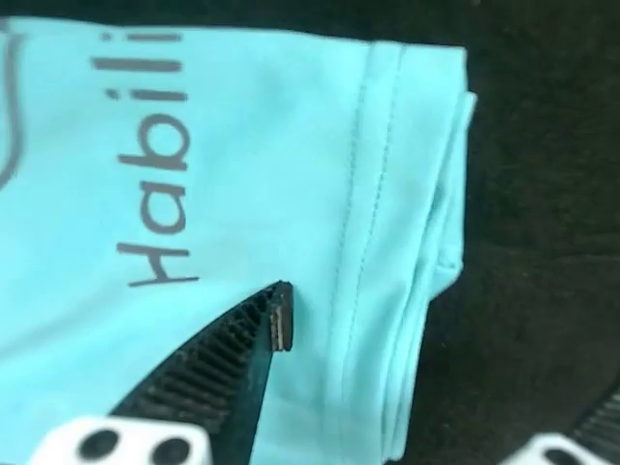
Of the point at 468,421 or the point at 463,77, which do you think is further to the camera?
the point at 468,421

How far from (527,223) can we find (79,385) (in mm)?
156

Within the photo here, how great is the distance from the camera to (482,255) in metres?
0.137

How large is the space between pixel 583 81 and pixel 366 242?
0.237 ft

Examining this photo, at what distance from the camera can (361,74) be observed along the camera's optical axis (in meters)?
0.122

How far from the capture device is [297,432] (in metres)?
0.151

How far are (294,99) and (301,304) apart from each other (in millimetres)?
62

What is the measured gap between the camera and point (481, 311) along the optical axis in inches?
5.66

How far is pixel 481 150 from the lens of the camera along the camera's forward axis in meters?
0.126

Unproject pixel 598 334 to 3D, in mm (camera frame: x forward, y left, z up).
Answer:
(143, -95, -35)

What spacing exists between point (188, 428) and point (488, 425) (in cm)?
12.7

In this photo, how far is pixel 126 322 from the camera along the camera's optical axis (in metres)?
0.149

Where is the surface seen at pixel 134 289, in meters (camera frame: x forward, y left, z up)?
(0.148, 0.057, -0.021)

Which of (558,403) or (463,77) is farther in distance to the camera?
(558,403)

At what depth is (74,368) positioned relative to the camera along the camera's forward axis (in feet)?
0.504

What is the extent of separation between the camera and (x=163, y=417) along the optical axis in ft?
0.266

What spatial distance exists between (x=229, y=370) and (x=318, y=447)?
7.3 centimetres

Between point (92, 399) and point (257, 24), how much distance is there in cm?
13.3

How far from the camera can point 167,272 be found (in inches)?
5.72

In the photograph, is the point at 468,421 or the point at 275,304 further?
the point at 468,421

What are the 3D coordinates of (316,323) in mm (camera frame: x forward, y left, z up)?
(138, -4, -30)
